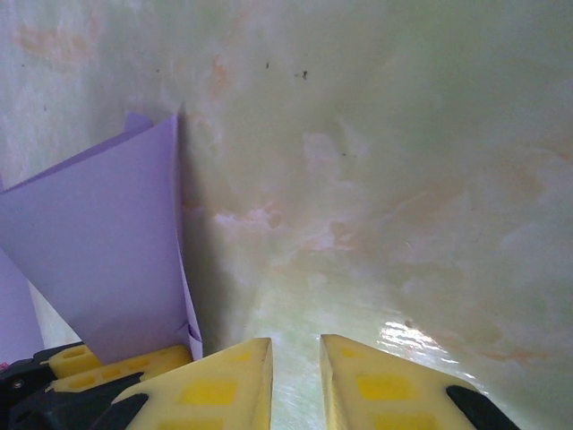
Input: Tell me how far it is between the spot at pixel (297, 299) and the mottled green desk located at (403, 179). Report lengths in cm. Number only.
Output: 6.1
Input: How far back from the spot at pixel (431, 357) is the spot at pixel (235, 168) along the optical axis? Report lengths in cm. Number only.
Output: 4.2
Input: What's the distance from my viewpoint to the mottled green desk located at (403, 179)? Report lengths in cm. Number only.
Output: 9.2
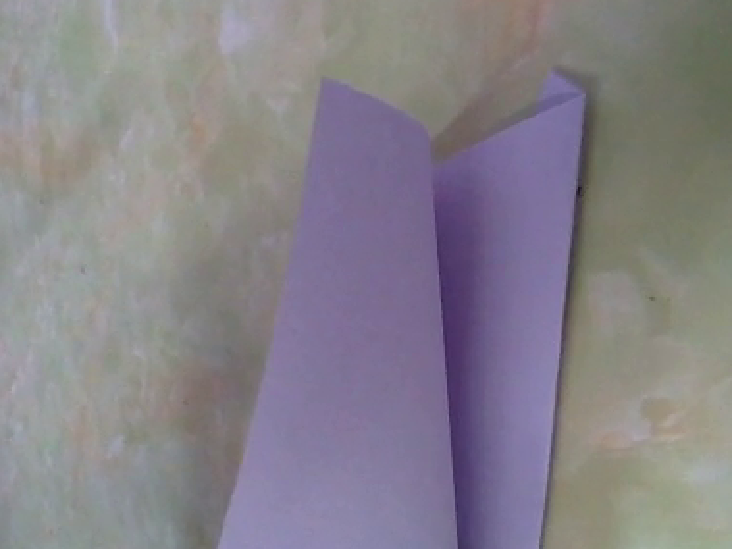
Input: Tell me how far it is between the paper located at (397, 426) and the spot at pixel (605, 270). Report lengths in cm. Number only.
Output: 5.5
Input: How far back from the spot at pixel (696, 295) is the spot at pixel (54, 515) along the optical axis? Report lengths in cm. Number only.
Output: 31.7
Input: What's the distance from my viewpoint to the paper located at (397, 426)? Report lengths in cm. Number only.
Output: 15.7
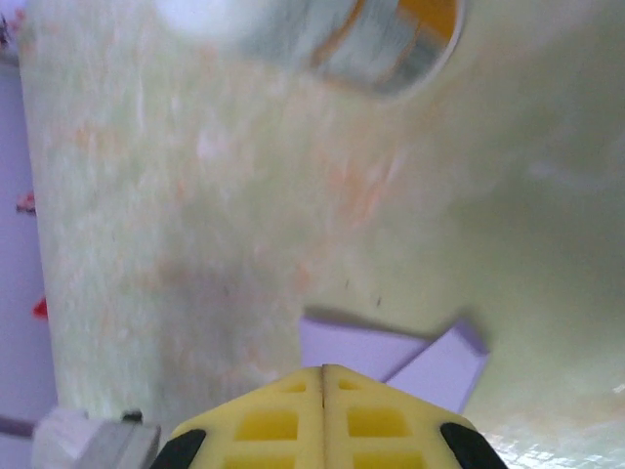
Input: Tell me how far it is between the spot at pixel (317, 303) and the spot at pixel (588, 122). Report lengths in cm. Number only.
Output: 12.0
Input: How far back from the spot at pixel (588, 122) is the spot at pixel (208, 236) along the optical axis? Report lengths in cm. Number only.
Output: 13.4
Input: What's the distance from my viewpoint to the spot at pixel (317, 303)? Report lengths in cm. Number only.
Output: 17.5
